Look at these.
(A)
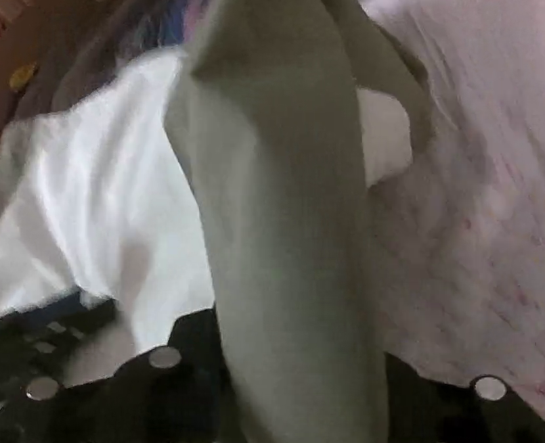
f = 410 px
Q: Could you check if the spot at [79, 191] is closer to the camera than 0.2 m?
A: no
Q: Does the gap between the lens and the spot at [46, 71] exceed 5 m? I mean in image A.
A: no
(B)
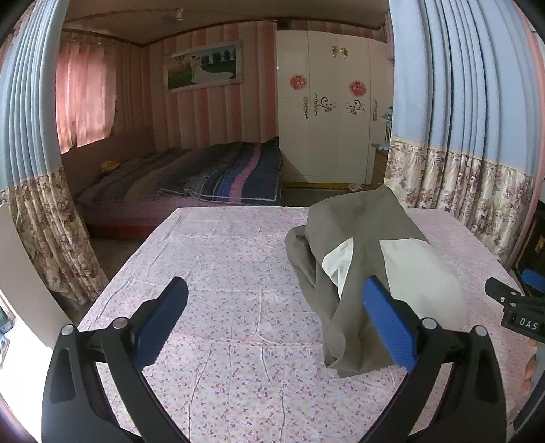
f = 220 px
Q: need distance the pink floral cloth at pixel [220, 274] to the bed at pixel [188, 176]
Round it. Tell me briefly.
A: ~1.5 m
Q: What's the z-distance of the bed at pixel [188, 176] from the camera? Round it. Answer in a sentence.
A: The bed at pixel [188, 176] sits about 1.7 m away.
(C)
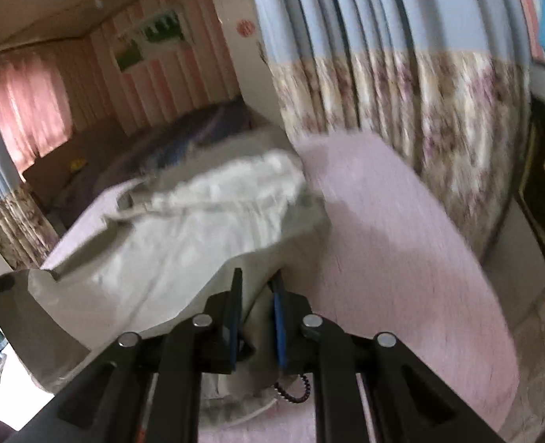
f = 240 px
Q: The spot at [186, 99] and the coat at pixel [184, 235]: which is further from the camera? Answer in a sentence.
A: The spot at [186, 99] is the more distant one.
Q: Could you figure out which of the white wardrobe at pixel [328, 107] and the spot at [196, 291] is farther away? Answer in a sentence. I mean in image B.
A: The white wardrobe at pixel [328, 107] is farther.
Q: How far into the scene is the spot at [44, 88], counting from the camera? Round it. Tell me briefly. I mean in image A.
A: Close to 2.1 m.
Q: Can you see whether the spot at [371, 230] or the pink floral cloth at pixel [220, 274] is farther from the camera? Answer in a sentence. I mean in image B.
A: It would be the pink floral cloth at pixel [220, 274].
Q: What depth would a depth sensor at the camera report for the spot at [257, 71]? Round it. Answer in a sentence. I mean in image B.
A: It's 2.6 m away.
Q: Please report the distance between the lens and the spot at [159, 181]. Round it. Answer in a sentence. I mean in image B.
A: It's about 1.6 m away.
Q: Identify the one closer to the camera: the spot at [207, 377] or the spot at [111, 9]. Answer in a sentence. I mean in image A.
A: The spot at [207, 377] is nearer.
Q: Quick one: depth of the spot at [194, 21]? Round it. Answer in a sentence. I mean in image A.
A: Its depth is about 1.3 m.
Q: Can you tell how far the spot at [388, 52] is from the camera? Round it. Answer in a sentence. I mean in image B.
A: I'd say 1.9 m.
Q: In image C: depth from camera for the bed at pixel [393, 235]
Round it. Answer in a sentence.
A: I'd say 0.3 m.
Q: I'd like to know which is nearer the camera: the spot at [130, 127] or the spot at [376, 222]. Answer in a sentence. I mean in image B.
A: The spot at [376, 222] sits closer.
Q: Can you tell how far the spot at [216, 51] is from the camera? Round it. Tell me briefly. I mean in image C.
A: Around 2.6 m.
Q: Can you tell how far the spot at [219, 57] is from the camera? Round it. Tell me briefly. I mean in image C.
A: About 2.7 m.
